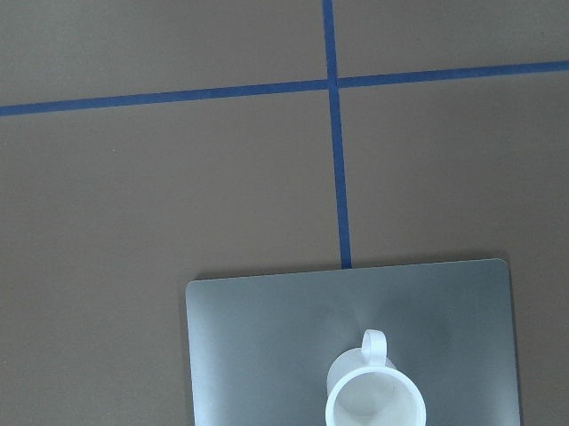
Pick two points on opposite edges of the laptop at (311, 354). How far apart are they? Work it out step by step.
True size ≈ 30.8 cm
Edge pixels: (190, 363), (515, 341)
Size in the image = √((515 − 190)² + (363 − 341)²) = 326 px
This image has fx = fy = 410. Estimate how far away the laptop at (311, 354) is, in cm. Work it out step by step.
Distance from the camera = focal length × true size ÷ size in the image = 410 × 30.8 ÷ 326 = 38.7 cm
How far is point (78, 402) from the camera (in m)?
0.411
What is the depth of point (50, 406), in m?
0.412
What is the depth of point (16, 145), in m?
0.417
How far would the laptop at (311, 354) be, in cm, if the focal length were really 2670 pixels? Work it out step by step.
Distance from the camera = focal length × true size ÷ size in the image = 2670 × 30.8 ÷ 326 = 252.3 cm
